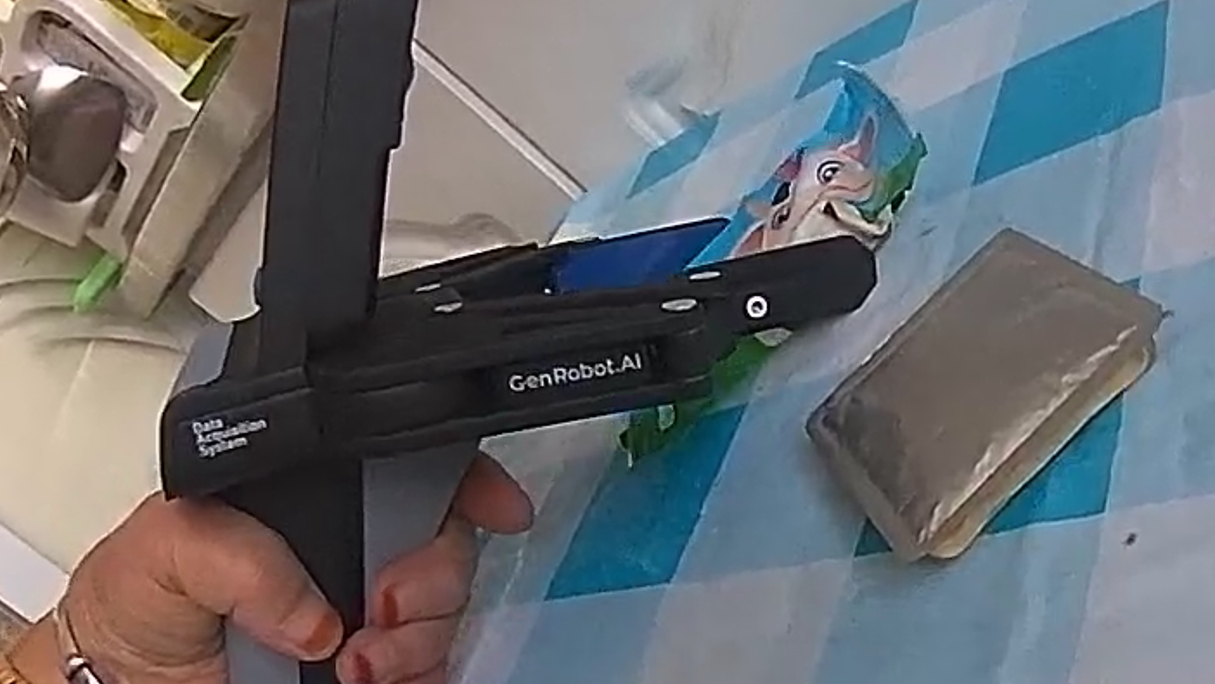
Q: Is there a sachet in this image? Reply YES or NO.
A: YES
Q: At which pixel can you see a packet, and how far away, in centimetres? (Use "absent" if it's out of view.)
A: <831, 177>, 29.0 centimeters
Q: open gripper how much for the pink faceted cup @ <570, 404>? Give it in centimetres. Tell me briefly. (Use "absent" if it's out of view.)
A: absent
